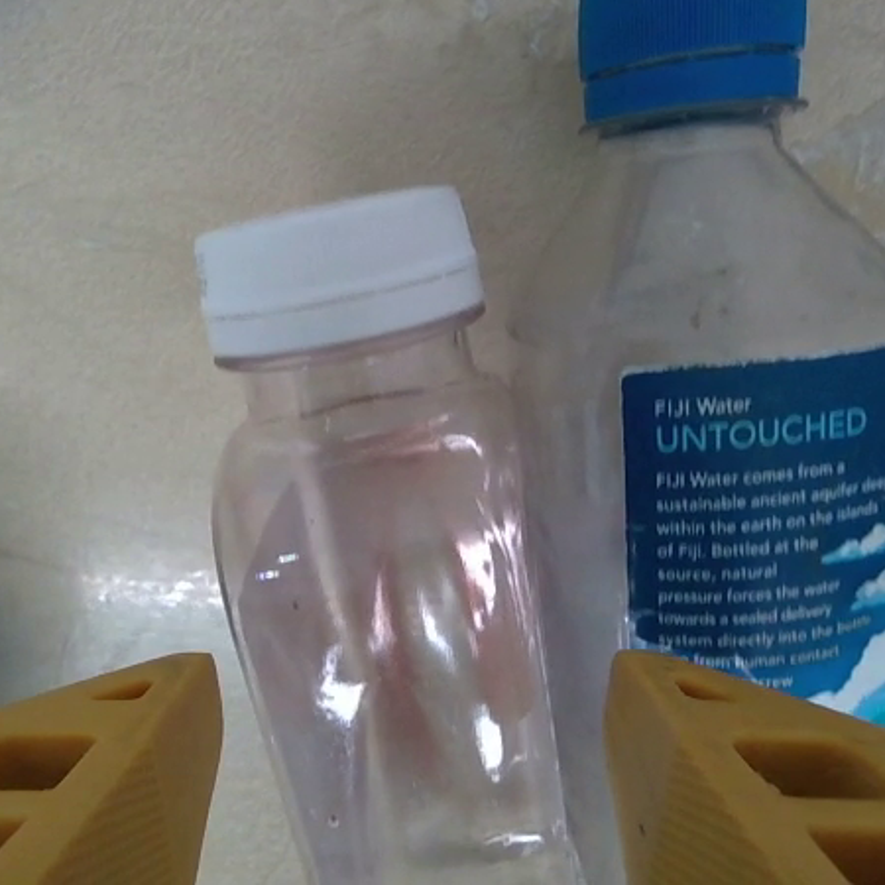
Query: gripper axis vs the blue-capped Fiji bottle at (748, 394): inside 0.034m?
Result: No
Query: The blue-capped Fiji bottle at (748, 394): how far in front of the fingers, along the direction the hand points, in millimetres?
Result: 16mm
